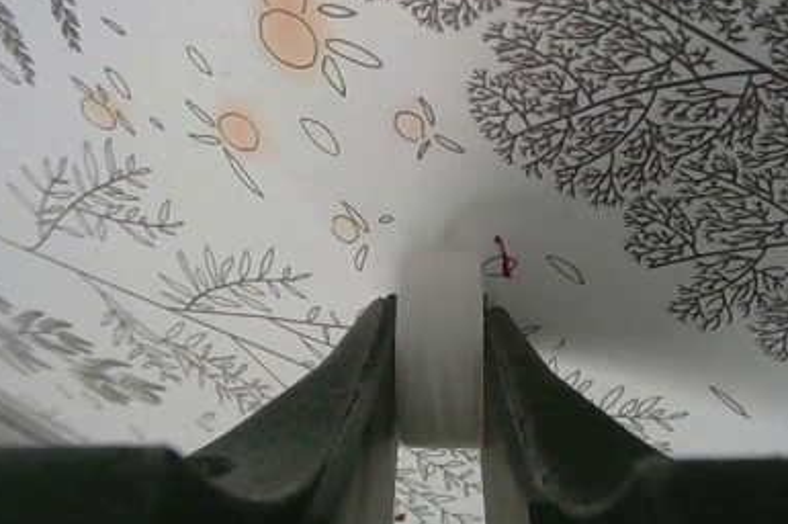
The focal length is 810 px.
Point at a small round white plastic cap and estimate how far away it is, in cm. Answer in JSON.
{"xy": [441, 318], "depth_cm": 13.6}
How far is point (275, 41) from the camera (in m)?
0.134
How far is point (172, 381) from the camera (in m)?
0.205
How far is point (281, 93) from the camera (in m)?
0.139
